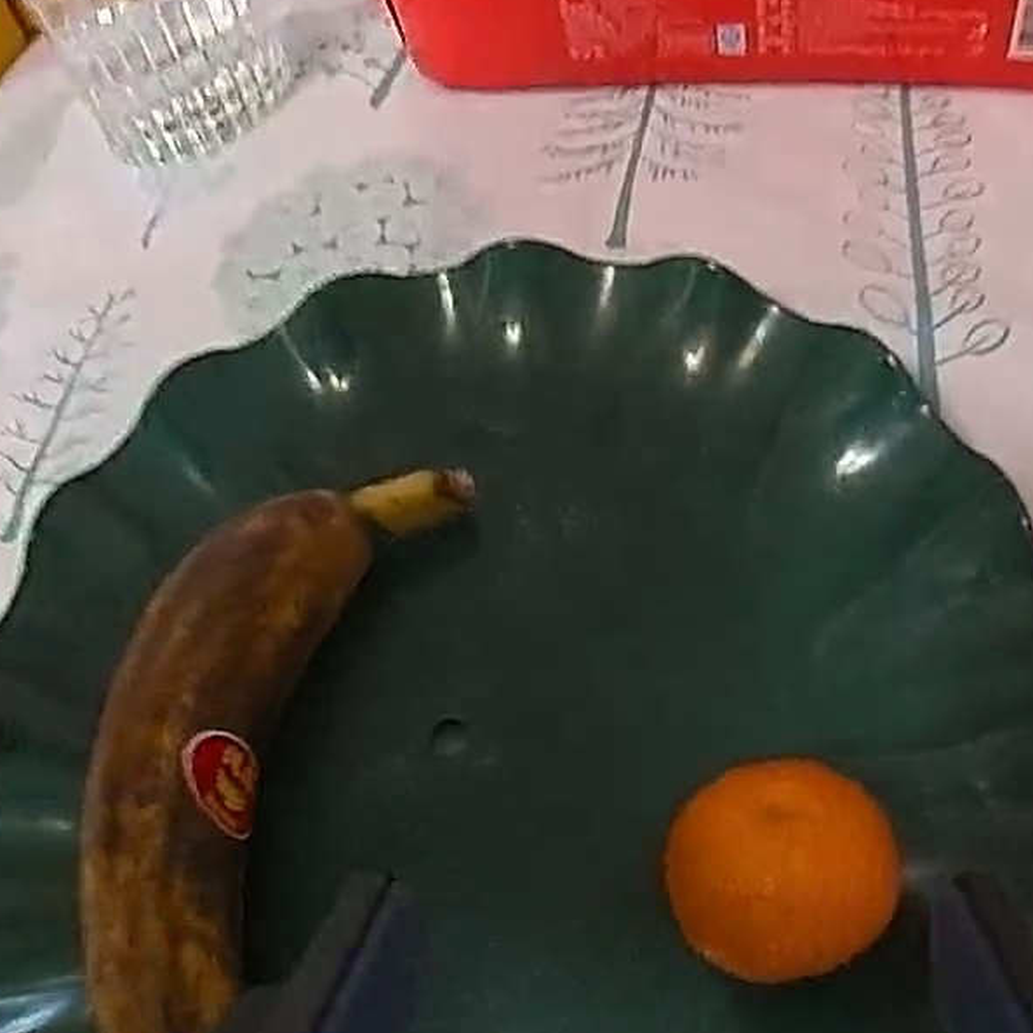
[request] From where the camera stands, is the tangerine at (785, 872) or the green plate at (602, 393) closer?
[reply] The tangerine is nearer the lens.
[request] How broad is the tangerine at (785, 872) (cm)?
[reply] Something like 4cm.
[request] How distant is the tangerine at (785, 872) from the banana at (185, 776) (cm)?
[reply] My estimate is 11cm.
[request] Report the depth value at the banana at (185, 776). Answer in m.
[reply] It's 0.19m away.
